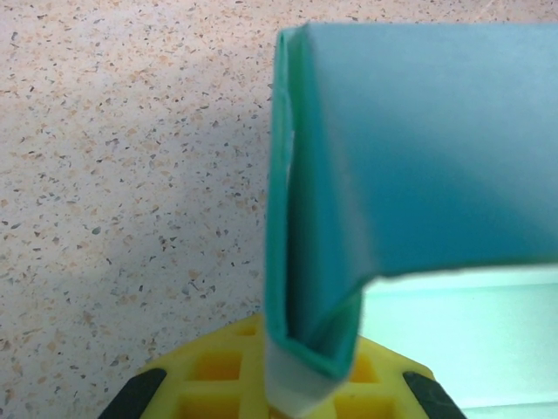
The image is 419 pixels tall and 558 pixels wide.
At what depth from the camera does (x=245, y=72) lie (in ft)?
0.59

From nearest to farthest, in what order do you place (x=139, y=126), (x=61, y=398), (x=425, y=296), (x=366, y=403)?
(x=366, y=403) < (x=61, y=398) < (x=425, y=296) < (x=139, y=126)

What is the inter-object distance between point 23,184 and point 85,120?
4.0cm

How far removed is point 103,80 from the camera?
171 mm

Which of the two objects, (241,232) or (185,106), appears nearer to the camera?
(241,232)

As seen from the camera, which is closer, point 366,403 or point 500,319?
point 366,403

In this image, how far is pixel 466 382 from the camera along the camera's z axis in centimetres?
12.3

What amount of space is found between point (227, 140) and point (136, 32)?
0.09m

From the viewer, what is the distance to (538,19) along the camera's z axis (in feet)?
0.73

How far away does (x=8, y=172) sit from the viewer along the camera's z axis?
14.6 centimetres

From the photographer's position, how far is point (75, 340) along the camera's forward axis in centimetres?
12.1

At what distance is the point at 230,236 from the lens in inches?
5.60

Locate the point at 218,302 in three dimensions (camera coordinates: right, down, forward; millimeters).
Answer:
(-23, 36, 131)

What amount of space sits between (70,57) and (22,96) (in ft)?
0.10

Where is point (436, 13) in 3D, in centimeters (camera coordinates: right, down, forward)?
(10.2, -12.6, 21.7)

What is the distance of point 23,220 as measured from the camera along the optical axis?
137mm

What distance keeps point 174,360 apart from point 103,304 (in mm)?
76
